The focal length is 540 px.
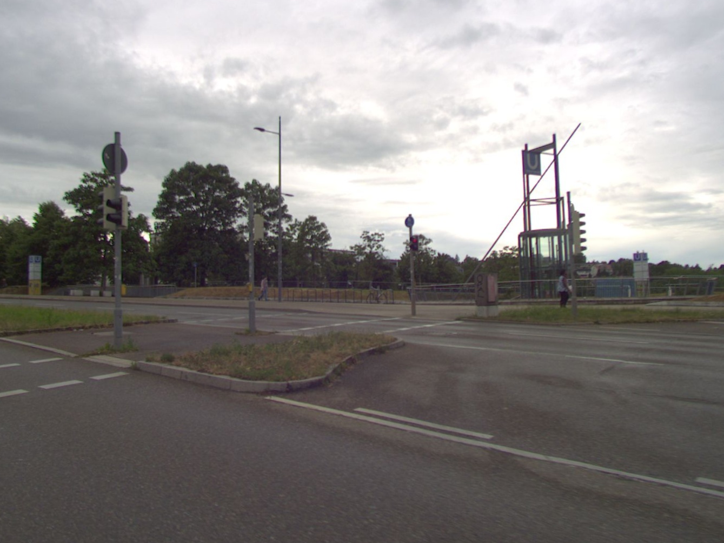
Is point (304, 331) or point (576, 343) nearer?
point (576, 343)

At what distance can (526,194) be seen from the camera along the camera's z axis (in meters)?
41.4

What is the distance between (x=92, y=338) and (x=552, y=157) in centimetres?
3445

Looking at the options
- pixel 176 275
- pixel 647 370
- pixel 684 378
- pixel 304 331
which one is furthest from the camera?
pixel 176 275

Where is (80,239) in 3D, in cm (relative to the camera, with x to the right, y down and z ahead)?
(-2331, -259, 4312)

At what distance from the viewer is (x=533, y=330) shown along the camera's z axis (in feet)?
54.4

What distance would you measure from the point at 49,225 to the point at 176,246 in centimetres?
1244

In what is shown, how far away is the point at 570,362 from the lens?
9.90 m

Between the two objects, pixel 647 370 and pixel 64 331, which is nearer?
pixel 647 370

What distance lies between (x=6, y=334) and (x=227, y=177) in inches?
1889

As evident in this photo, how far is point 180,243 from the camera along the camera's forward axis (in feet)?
183

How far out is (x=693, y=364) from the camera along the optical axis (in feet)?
31.8

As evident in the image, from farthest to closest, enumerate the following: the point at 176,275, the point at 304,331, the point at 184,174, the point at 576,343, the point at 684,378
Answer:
the point at 184,174 > the point at 176,275 > the point at 304,331 > the point at 576,343 > the point at 684,378

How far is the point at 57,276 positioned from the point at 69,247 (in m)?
9.60

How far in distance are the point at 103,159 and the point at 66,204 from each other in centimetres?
4023

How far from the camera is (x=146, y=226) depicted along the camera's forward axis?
4728 cm

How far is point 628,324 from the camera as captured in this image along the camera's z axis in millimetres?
18055

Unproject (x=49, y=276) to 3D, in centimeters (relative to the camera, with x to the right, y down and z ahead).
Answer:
(-3076, 53, 5119)

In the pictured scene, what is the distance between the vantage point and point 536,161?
40379 millimetres

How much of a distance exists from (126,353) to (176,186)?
49140mm

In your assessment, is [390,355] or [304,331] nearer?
[390,355]

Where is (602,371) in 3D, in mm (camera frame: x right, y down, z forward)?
(3772, 1525, 8830)

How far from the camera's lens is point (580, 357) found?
10573 mm
